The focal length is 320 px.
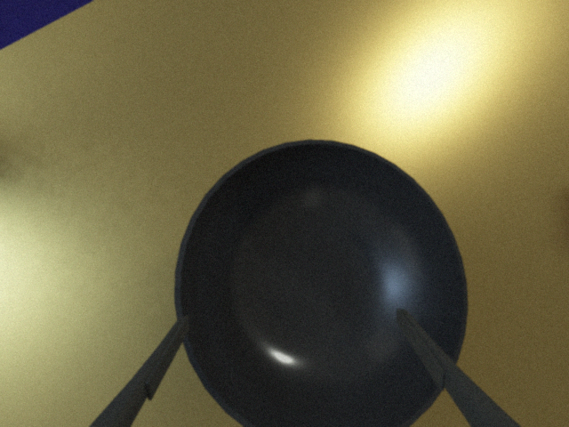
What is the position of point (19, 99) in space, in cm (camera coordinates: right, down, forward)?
(-18.4, -7.9, 22.4)

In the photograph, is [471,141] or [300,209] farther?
[471,141]

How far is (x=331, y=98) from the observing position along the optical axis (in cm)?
27.4

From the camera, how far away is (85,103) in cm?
23.2

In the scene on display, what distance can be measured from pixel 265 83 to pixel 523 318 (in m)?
0.280

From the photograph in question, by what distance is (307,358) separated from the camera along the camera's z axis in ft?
0.689

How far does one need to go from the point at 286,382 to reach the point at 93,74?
25.3cm

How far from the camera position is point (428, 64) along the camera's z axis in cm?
30.4

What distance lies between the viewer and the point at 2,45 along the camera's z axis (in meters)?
1.064

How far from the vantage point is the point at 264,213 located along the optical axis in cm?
22.3

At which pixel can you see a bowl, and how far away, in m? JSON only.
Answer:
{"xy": [318, 288], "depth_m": 0.227}

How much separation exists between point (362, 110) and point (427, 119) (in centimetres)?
6.2

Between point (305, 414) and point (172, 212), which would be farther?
point (172, 212)

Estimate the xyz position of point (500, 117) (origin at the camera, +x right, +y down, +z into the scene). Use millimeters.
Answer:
(205, -90, 305)

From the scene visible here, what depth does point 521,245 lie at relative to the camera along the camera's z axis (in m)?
0.274

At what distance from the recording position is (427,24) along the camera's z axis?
12.48 inches

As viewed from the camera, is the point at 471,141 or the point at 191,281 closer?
the point at 191,281

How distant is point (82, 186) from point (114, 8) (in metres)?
0.149
